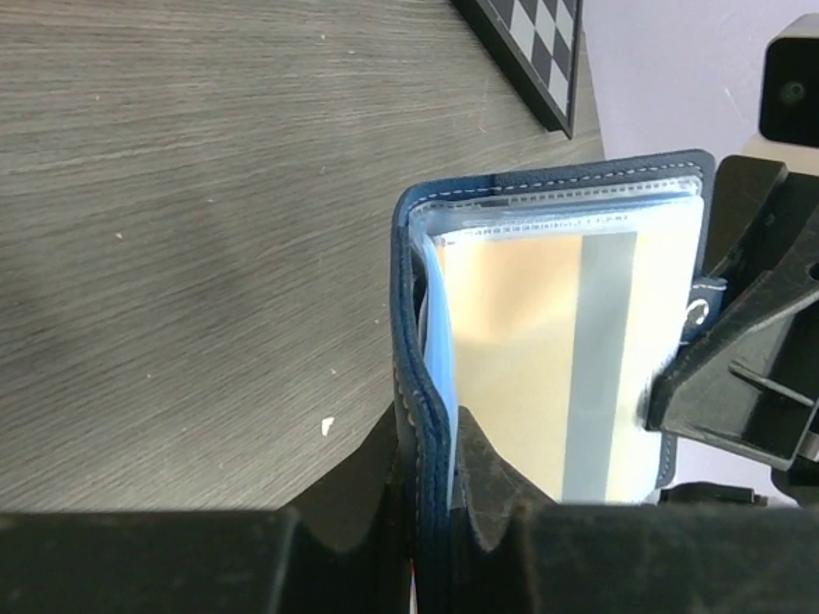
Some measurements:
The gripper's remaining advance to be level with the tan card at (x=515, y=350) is 1.2 centimeters.
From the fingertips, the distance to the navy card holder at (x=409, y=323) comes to 4.2 centimeters.
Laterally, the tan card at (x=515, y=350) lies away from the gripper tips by 2.3 centimeters to the right.
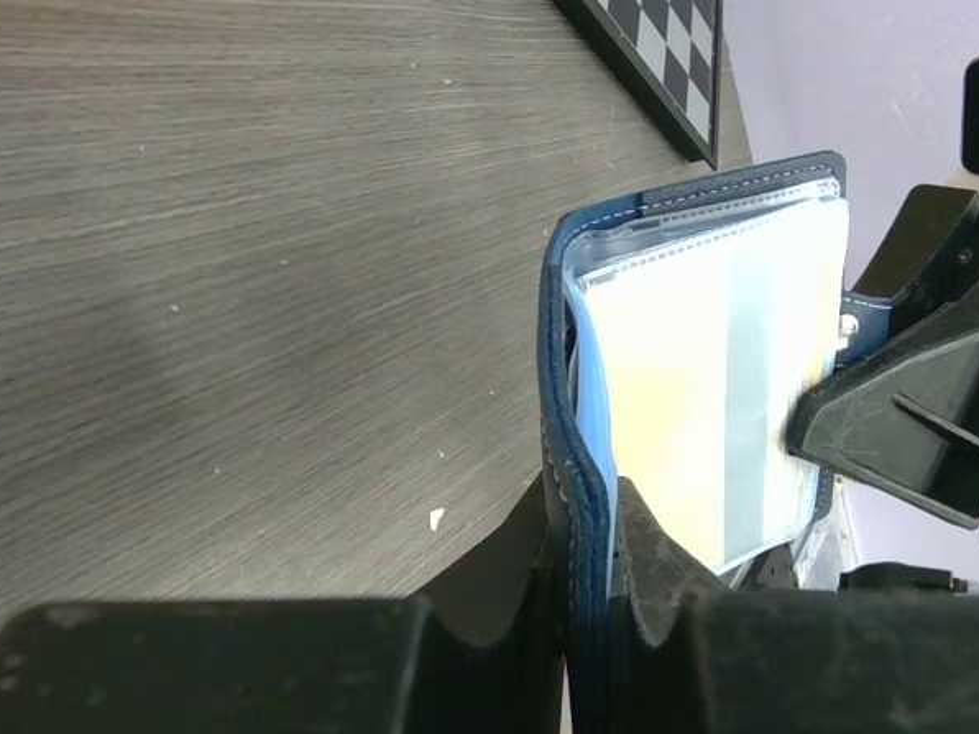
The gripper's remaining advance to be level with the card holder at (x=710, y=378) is 1.9 centimeters.
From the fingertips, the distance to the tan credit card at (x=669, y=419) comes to 2.4 centimeters.
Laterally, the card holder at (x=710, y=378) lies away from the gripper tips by 2.8 centimeters to the right.
